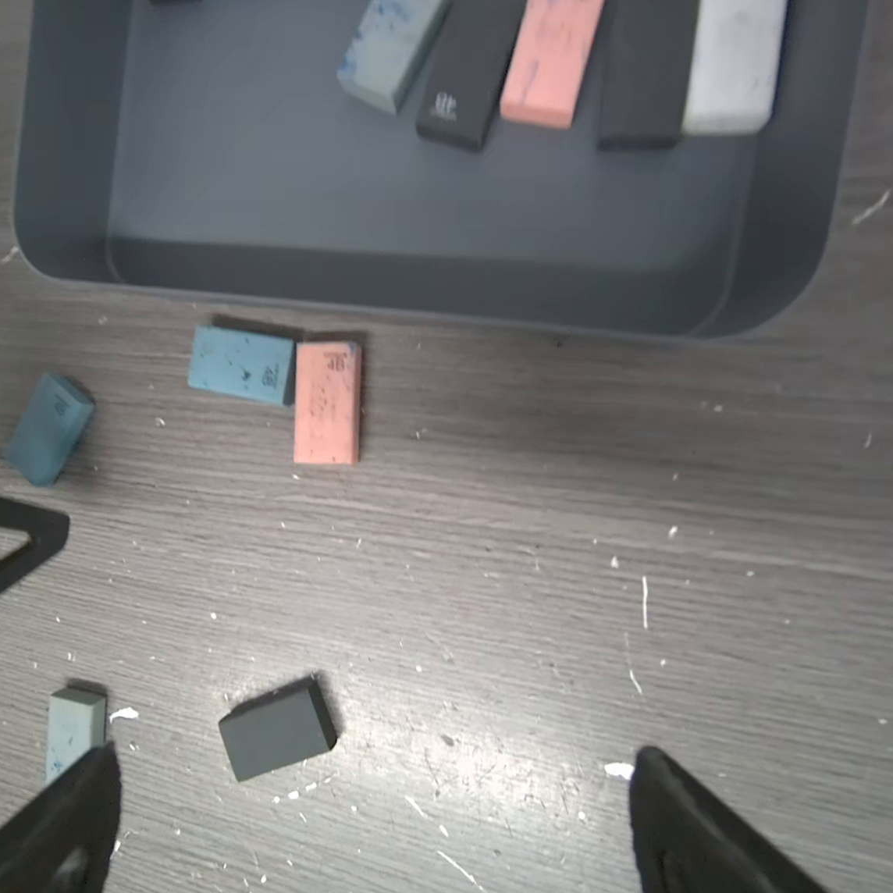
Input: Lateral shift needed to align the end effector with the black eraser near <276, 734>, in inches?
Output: Relative to the jaws, the side-to-side position of the black eraser near <276, 734> is 2 in left.
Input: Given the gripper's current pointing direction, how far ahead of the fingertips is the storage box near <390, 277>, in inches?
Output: Along the tool axis, the storage box near <390, 277> sits beyond the tool tip by 6 in.
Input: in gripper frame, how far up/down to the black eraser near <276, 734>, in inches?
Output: The TCP, moving up or down in the gripper's frame to center on the black eraser near <276, 734>, needs to go 4 in down.
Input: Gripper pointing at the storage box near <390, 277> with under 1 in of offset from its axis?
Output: No
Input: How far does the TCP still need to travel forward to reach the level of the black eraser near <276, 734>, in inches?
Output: Projected onto the approach axis, the distance from the fingertips to the black eraser near <276, 734> comes to 3 in.
